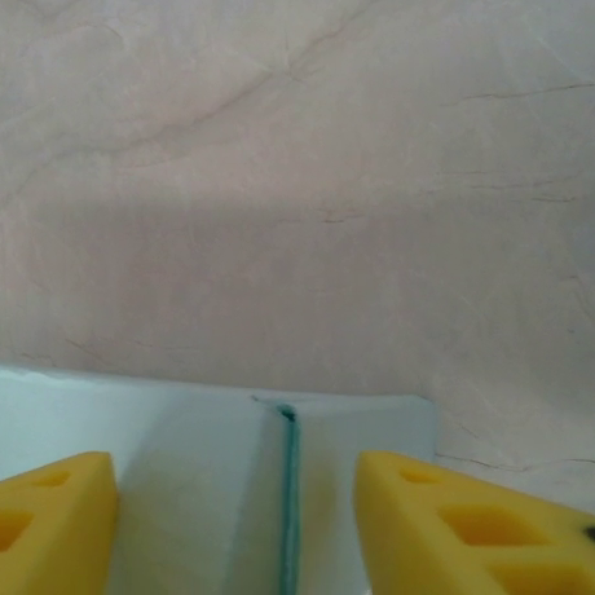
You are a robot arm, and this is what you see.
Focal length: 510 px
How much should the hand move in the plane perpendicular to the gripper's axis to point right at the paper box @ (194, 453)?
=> Left by 7 mm and up by 6 mm.
